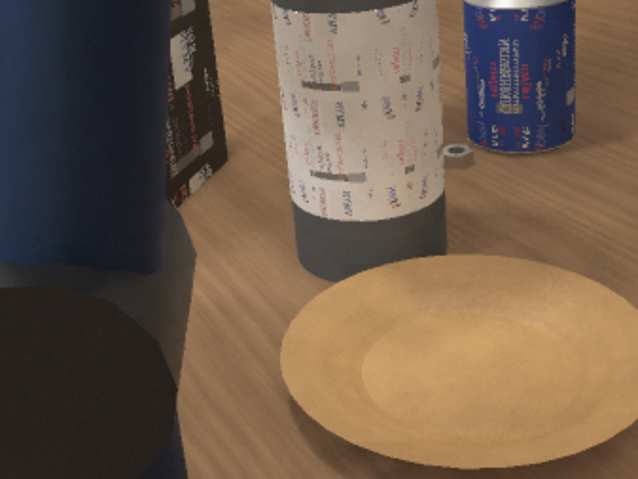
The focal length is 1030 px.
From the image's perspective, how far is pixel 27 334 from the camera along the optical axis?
0.864 feet

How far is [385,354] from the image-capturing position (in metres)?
0.51

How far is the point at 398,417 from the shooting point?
1.521ft

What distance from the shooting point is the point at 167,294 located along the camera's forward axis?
0.945 feet

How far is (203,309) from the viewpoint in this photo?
56.5 centimetres

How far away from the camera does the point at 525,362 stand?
493 millimetres

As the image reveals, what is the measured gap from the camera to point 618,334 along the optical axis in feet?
1.61
